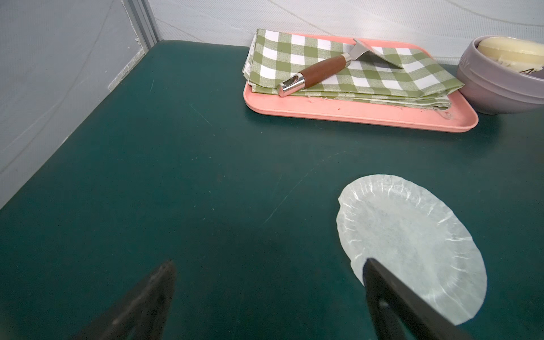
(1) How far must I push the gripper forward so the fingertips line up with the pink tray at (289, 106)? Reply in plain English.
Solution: 20.4 cm.
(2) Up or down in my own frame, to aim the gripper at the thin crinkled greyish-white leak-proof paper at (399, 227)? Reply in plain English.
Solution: Go down.
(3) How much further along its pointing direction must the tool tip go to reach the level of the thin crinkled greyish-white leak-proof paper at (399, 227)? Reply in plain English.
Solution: I'd say 6.8 cm.
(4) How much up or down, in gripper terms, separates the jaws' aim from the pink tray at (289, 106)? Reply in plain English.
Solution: Approximately 3.7 cm up.
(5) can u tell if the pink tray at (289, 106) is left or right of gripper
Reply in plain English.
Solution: Pretty sure it's right.
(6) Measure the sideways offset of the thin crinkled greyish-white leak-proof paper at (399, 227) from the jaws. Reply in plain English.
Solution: Close to 11.8 cm to the right.
